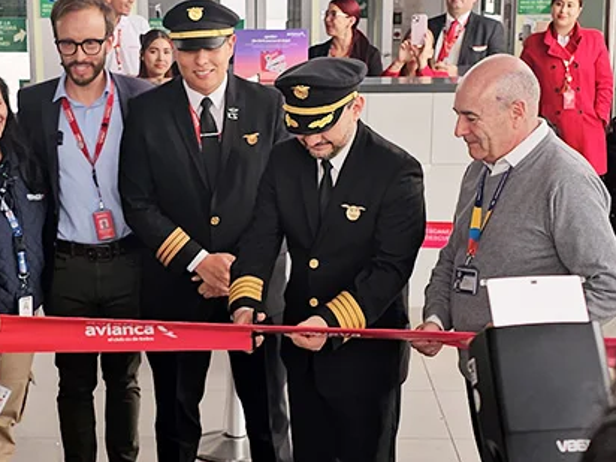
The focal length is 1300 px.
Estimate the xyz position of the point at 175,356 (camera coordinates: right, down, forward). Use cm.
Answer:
(-46, 44, 451)

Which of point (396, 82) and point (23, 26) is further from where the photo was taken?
point (23, 26)

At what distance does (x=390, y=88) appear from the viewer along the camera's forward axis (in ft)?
25.2

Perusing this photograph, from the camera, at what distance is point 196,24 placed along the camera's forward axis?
4461 mm

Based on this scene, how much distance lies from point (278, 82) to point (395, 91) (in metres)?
3.78

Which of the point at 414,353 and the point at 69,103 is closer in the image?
the point at 69,103

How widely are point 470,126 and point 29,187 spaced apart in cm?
151

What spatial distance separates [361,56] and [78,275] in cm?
500

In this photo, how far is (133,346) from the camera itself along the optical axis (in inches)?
168

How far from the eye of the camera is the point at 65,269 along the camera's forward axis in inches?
176

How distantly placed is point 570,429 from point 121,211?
321 centimetres

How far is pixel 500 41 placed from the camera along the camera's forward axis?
31.4ft

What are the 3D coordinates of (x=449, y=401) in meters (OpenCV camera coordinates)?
(0.70, 0.84, 6.39)

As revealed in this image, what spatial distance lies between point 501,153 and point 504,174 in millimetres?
64

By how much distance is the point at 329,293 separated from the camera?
13.3ft

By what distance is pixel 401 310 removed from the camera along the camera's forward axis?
414 centimetres

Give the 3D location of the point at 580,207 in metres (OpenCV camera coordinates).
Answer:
(0.76, -0.07, 3.64)

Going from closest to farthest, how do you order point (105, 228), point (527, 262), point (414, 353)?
point (527, 262) < point (105, 228) < point (414, 353)

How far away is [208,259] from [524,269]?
45.3 inches

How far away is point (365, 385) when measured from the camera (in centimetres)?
401

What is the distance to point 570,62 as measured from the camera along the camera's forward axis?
350 inches

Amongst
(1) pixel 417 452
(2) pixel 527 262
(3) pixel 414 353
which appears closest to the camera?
(2) pixel 527 262
